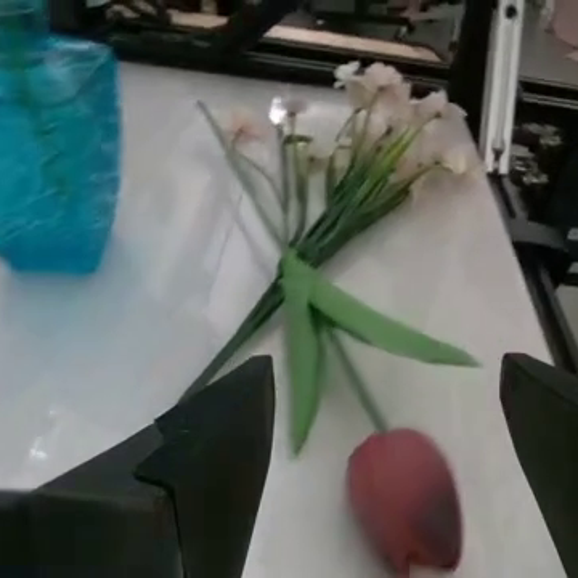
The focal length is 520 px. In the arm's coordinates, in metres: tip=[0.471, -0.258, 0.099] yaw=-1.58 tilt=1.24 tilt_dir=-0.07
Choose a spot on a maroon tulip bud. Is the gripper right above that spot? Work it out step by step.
Maroon tulip bud: pixel (405, 498)
Going straight down, the gripper lands at: (317, 574)
Gap right in the image ≈ 0.022 m
Gap up in the image ≈ 0.010 m
Image right, in the arm's axes = (cos(yaw), sin(yaw)) = (cos(-1.58), sin(-1.58)) = (-0.009, -1.000)
Image up, in the arm's axes = (-sin(yaw), cos(yaw)) = (1.000, -0.009)
Move = gap right · image right + gap up · image up = 0.022 · (-0.009, -1.000) + 0.010 · (1.000, -0.009) = (0.010, -0.022) m
Goal = tip + move = (0.471, -0.258) + (0.010, -0.022) = (0.481, -0.280) m
Length of the move = √(0.010² + (-0.022)²) = 0.024 m
Lined up (within 0.02 m)? 0.024 ≥ 0.02, so no
